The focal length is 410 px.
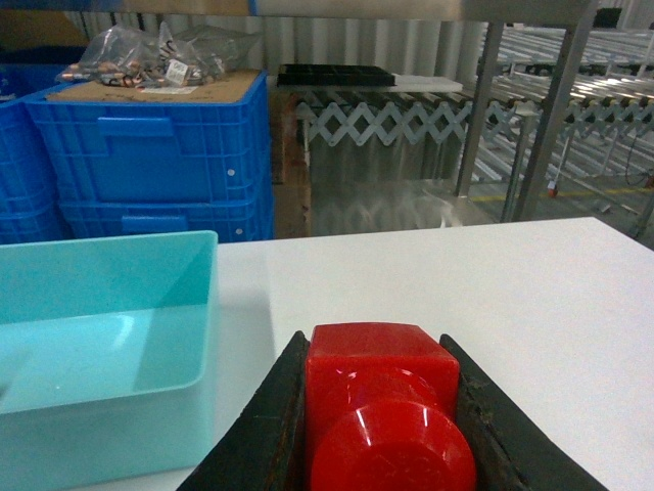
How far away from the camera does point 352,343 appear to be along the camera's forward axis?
90 millimetres

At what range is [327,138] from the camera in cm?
156.3

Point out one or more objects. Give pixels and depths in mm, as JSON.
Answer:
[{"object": "white table", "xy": [460, 297], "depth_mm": 560}, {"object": "small glossy red plastic block", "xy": [383, 404], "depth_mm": 69}, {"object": "light turquoise smooth-walled plastic box", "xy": [102, 338], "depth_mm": 458}]

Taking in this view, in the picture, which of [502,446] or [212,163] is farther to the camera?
[212,163]

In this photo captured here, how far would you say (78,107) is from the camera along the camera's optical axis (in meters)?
0.59

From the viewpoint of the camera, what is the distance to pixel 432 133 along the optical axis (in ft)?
5.40

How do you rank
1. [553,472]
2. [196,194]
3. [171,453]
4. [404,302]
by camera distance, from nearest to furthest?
[553,472] → [171,453] → [404,302] → [196,194]

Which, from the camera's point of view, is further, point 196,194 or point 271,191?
point 271,191

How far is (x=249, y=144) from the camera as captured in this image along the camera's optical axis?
0.67m

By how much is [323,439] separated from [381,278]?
520 millimetres

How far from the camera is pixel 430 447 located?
0.06 meters

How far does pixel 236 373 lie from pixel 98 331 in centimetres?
17.7

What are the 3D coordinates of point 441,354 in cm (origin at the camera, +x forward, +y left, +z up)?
(8.7, -2.4, -2.1)

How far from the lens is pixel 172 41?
0.78 m

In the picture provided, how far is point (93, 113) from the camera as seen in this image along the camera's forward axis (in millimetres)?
590

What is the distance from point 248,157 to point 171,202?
146 mm

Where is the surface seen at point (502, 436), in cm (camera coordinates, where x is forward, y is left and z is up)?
(6.7, -2.8, -3.0)

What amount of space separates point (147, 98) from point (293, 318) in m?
0.48
